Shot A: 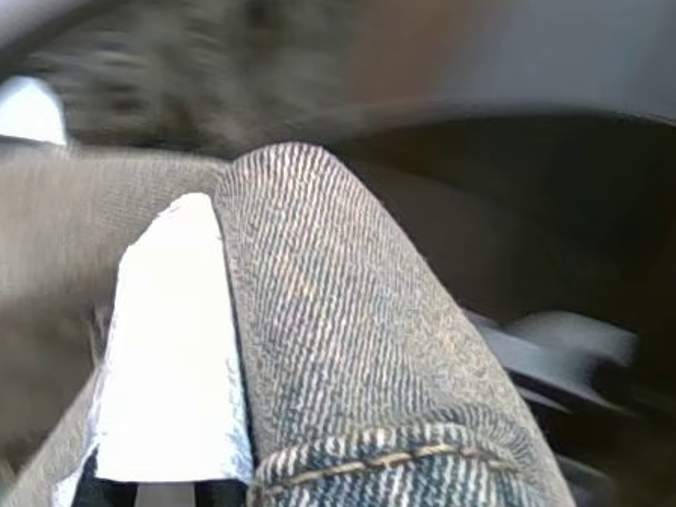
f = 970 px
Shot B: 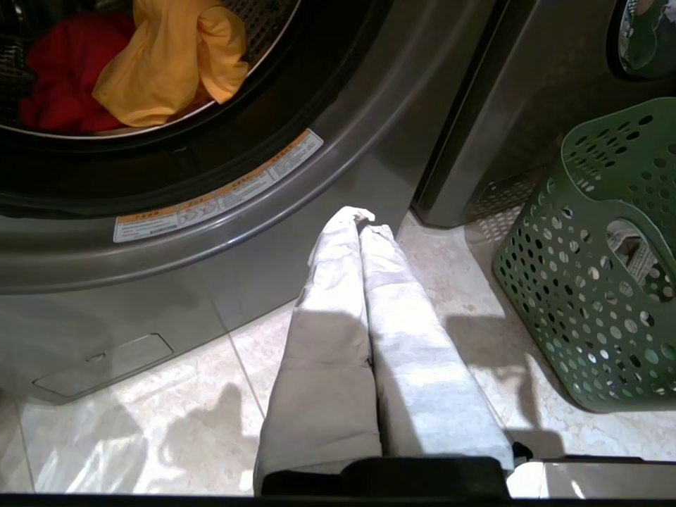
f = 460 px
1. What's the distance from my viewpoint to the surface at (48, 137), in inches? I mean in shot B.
roughly 15.6 inches
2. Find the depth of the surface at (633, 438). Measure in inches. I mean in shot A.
roughly 17.2 inches
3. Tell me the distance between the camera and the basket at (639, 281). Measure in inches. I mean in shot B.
roughly 20.4 inches
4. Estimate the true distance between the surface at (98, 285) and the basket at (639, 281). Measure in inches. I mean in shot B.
roughly 22.3 inches
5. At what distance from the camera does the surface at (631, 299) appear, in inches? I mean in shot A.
roughly 14.7 inches
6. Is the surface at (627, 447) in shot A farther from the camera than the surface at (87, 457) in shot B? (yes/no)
no
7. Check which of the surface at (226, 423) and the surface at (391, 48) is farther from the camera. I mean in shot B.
the surface at (226, 423)
